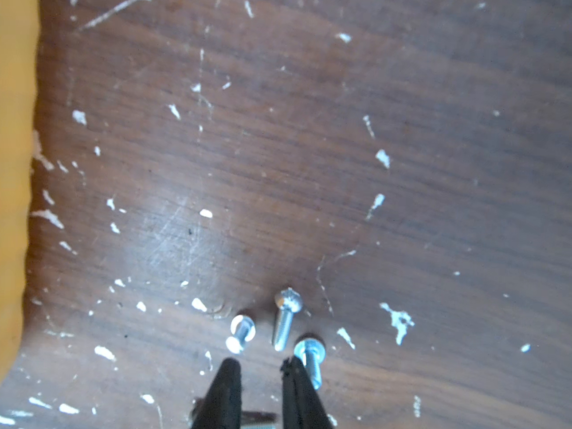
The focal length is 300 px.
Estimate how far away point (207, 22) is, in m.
0.086
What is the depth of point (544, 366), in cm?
11.4
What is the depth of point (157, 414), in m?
0.132
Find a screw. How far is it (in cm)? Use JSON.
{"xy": [287, 299], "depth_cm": 10.4}
